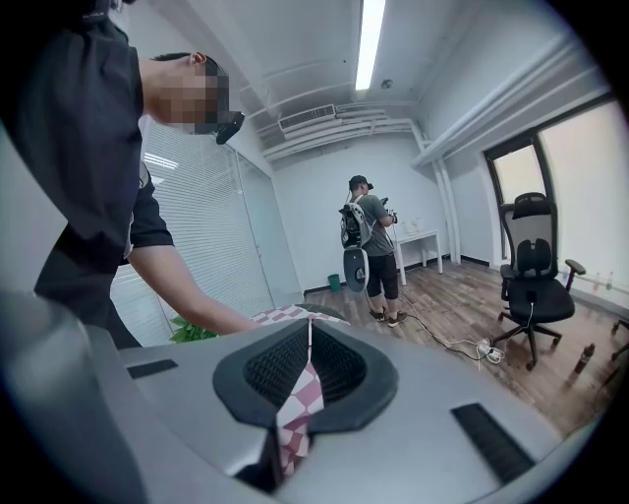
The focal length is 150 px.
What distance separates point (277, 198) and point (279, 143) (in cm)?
110.3

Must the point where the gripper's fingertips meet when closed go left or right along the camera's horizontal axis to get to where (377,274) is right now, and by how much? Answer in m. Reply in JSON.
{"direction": "right", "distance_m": 0.702}

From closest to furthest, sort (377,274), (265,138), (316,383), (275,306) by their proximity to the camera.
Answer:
(316,383) → (377,274) → (275,306) → (265,138)

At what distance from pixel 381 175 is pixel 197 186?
2978 mm

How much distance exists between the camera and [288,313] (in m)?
0.909

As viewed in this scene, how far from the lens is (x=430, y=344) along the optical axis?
0.982m

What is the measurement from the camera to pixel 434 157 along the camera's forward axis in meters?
1.972

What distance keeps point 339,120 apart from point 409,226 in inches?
88.25

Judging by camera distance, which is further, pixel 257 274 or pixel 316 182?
pixel 316 182

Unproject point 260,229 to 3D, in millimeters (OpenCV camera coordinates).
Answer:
(-651, -211, 1830)

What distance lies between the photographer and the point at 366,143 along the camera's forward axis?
2577 mm

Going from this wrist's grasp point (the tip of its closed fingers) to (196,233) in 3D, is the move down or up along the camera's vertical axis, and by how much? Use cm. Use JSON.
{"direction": "up", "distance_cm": 13.8}

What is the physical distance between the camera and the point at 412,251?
8.859ft

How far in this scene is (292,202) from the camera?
283.2cm

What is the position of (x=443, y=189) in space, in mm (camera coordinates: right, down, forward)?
(2511, -1084, 2168)

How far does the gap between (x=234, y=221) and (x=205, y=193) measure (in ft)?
1.256

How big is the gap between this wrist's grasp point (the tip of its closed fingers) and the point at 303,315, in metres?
0.818

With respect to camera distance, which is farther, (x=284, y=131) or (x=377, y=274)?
(x=284, y=131)

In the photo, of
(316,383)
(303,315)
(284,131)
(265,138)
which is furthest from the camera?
(265,138)

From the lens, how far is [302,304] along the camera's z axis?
986 millimetres

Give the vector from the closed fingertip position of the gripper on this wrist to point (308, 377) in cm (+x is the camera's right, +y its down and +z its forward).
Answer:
(-0.6, 38.3, 29.2)

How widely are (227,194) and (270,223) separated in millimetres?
946

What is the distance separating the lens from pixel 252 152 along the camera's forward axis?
6.425 feet

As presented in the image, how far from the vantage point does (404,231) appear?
8.341ft

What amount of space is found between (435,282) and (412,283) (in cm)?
38.8

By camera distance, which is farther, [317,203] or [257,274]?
[317,203]

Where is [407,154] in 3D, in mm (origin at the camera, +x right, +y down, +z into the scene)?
(1991, -1925, 2481)
